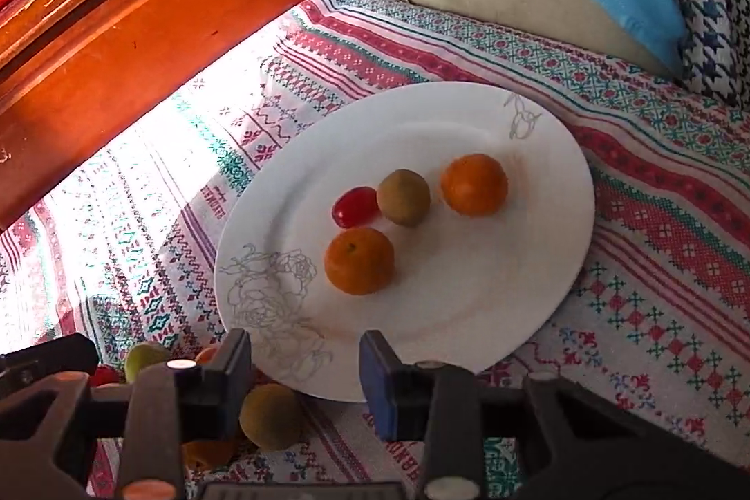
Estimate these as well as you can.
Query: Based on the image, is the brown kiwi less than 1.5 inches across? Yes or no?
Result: yes
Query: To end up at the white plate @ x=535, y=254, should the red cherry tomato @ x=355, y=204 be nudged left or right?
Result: right
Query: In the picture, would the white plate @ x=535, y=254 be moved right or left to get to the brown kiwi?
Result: left
